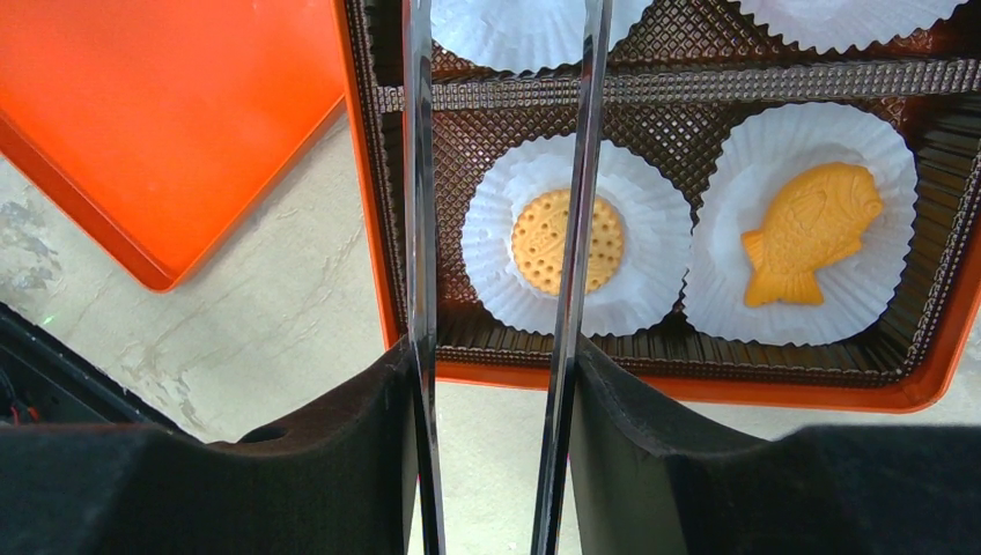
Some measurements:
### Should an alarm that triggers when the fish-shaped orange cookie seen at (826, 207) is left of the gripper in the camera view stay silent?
yes

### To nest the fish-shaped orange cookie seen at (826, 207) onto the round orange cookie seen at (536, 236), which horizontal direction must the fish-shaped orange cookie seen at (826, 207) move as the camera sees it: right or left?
left

